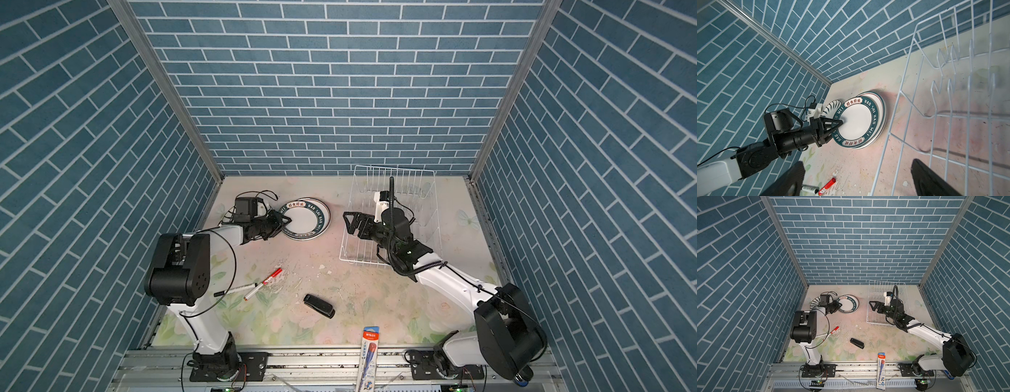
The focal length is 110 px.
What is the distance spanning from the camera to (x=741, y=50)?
531 mm

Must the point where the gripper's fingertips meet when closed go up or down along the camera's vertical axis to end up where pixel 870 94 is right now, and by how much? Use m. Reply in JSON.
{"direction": "up", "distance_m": 0.079}

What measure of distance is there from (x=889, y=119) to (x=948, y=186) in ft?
0.941

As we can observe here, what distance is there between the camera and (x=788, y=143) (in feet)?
1.043

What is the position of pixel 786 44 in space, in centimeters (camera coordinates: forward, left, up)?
(64.6, 41.2, 31.8)

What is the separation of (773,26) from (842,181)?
73.7cm

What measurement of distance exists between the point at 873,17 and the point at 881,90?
24.4 centimetres

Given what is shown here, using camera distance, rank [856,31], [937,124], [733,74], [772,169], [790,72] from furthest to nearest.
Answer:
[790,72]
[772,169]
[733,74]
[856,31]
[937,124]

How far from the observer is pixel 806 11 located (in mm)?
443

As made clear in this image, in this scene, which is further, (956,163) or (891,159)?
(891,159)

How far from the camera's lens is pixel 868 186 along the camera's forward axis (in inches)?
11.63

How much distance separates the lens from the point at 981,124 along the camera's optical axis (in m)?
0.210

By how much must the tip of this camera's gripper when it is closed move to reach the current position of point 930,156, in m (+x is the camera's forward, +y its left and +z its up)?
(0.146, -0.162, -0.059)

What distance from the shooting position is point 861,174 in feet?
1.061

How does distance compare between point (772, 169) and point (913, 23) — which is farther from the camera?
point (772, 169)

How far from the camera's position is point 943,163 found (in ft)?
0.722

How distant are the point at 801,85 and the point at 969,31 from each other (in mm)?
792

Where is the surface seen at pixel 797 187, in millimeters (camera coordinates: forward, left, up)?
(82, 44, -59)

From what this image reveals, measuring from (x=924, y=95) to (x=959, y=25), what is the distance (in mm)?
239

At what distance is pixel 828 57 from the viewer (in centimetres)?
62.7

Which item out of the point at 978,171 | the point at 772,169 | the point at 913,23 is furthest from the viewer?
the point at 772,169

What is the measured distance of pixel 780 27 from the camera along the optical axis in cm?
54.7

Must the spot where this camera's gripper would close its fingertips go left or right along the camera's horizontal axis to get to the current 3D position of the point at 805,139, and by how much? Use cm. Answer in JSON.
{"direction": "left", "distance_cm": 15.3}

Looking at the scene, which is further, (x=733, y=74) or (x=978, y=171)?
(x=733, y=74)

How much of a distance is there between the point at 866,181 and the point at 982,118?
0.291 m

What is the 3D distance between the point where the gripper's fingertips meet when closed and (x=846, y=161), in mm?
323

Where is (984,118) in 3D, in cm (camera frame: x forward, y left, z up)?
(20.8, -24.3, -2.7)
